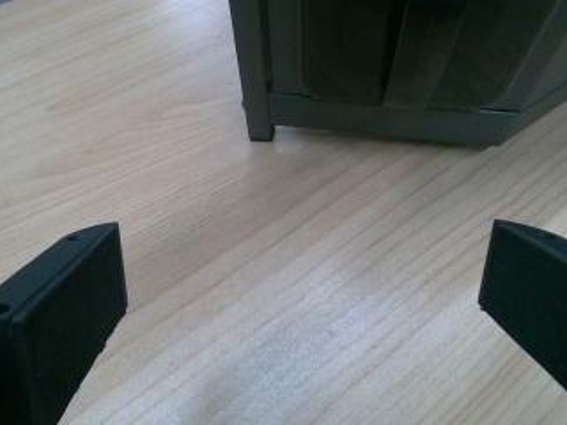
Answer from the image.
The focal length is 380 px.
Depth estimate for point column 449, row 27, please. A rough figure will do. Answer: around 11 centimetres
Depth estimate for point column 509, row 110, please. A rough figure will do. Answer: around 16 centimetres
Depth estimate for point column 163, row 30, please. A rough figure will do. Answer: around 27 centimetres
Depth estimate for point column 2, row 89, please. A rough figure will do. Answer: around 23 centimetres
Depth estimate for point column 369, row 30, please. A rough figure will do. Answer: around 13 centimetres
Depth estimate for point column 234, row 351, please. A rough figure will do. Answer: around 13 centimetres
